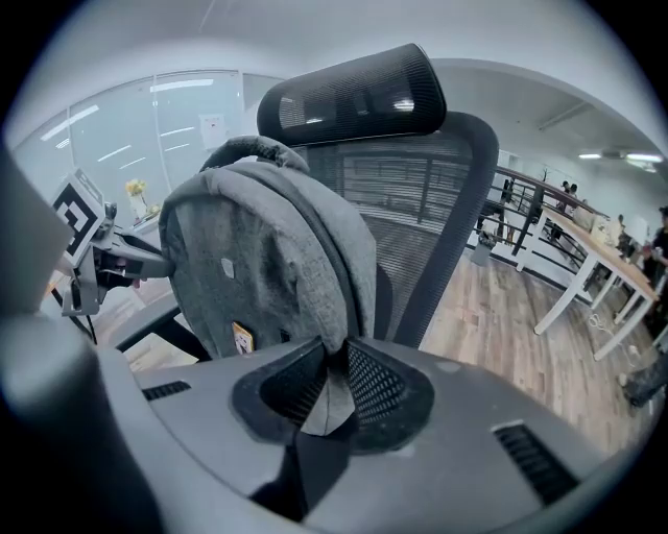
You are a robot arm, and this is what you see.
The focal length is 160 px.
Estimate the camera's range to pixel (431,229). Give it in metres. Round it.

0.20 m

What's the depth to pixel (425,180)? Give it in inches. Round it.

8 in

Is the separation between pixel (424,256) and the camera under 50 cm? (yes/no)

yes

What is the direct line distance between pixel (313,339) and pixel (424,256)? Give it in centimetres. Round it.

19 cm

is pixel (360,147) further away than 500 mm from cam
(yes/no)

no

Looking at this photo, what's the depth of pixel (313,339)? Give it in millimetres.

101 mm

